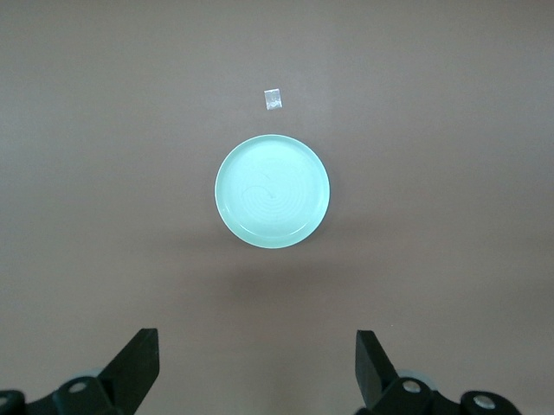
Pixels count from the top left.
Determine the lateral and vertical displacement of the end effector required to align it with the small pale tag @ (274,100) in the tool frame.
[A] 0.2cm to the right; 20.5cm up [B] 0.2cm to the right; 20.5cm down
A

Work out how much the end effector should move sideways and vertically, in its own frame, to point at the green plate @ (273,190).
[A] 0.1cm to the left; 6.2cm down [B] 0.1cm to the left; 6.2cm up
B

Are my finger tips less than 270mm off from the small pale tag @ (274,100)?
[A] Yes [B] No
B

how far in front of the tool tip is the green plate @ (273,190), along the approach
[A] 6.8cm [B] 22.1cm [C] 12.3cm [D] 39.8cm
D

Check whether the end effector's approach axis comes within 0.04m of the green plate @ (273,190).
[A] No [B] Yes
A

